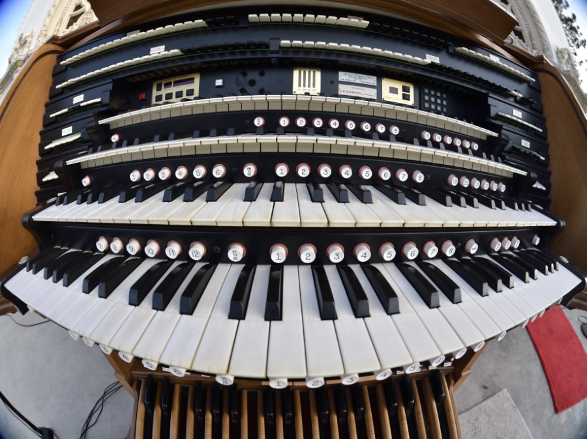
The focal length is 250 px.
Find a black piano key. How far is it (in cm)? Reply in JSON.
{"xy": [241, 293], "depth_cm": 19.4}
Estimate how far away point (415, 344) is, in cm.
17.6
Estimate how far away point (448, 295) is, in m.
0.214
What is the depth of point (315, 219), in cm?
21.1
